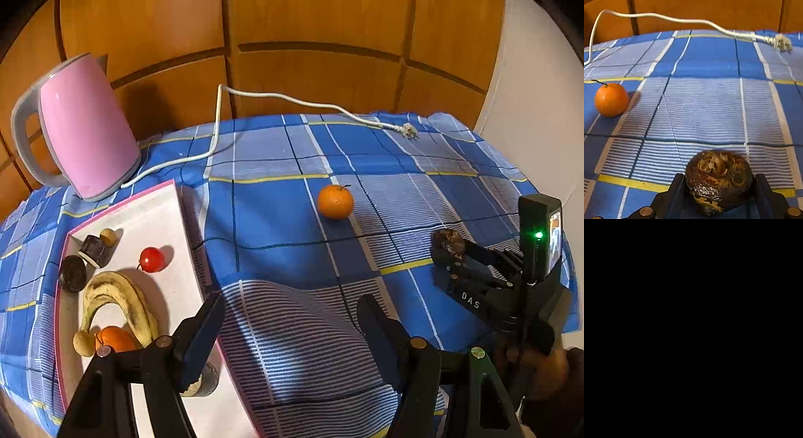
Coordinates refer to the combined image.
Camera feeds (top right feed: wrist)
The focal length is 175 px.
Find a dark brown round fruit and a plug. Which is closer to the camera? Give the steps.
Dark brown round fruit: at (719, 177), depth: about 10.2 cm
Plug: at (781, 42), depth: about 28.7 cm
Compare the depths: 10.2 < 28.7
Answer: dark brown round fruit
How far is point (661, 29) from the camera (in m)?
0.375
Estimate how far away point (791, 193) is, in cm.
11.9
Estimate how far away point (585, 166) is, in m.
0.128
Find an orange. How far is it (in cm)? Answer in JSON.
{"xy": [612, 99], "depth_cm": 15.8}
